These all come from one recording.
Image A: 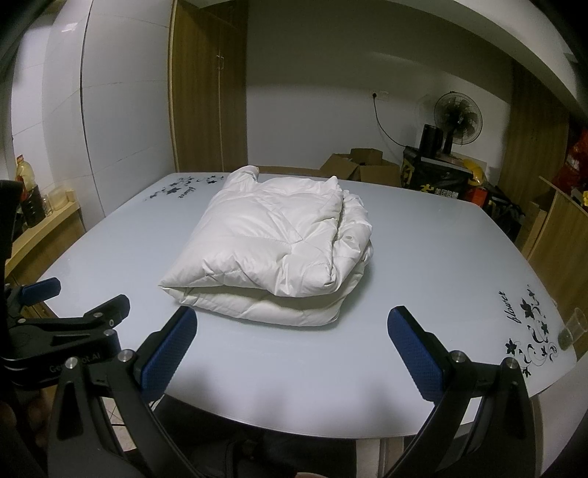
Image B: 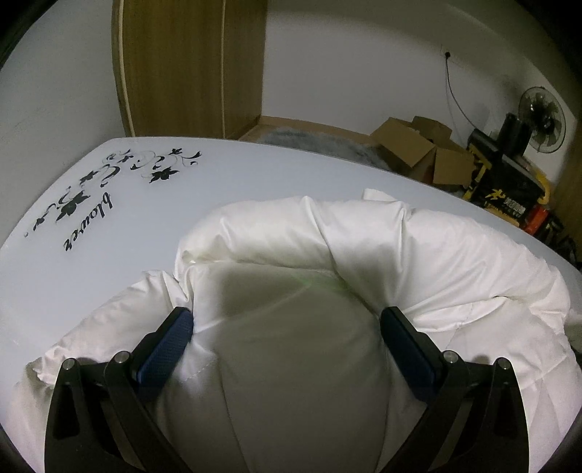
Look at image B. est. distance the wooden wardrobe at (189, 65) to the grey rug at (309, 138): 83 cm
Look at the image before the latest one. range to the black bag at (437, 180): 142 cm
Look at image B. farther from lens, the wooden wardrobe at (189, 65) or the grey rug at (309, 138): the grey rug
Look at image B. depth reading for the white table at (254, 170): 26 cm
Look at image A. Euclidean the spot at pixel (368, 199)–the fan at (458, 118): 143 cm
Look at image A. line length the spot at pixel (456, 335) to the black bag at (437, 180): 156 cm
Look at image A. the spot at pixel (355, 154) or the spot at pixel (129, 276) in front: the spot at pixel (129, 276)
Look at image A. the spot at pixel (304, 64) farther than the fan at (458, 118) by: 26 cm
